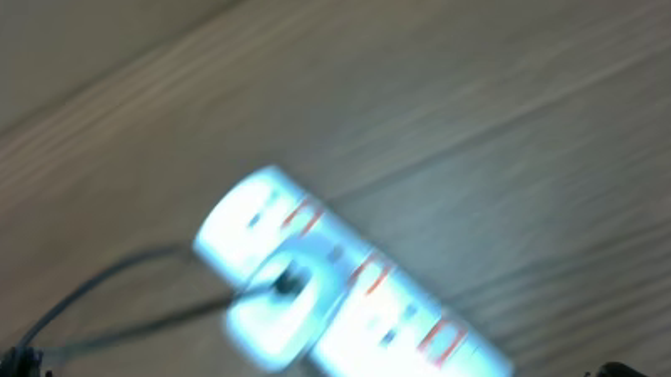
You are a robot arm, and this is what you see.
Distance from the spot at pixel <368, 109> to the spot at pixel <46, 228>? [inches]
10.4
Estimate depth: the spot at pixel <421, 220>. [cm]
34.1
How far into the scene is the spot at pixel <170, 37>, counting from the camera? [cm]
41.8
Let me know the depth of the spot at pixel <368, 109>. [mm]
364
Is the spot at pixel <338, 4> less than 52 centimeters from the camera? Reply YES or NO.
YES
